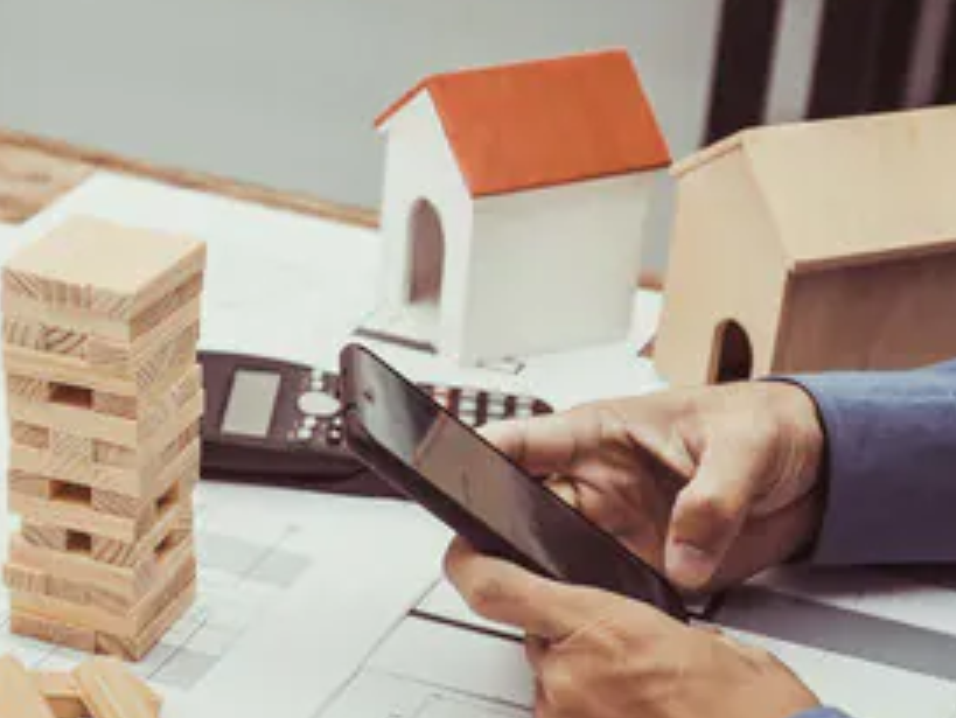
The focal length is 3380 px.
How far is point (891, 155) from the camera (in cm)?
152.7
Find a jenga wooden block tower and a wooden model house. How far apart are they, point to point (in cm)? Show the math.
Jenga wooden block tower: pixel (103, 432), depth ≈ 134.1 cm
Wooden model house: pixel (835, 246), depth ≈ 148.1 cm
Gap across the image ≈ 33.5 cm
Depth gap = 148.1 − 134.1 = 14.0 cm
Total distance = √(gap across the image² + depth gap²) = √(33.5² + 14.0²) = 36.3 cm
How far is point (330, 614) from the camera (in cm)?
142.6
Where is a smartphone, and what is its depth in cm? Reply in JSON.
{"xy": [481, 485], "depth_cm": 133.9}
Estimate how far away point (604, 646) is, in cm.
128.0
